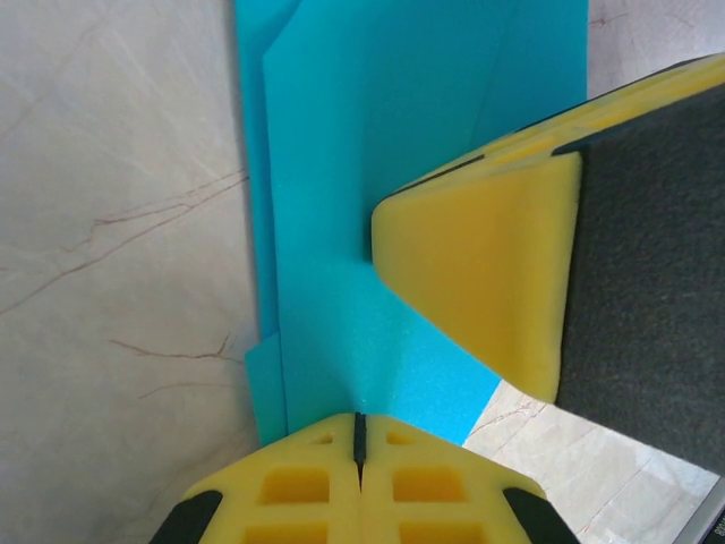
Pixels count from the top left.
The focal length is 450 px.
where's the paper at pixel (363, 170) from the tool tip, lateral vertical and depth
No need to be exact. Right: 1mm, up: 53mm, forward: 15mm
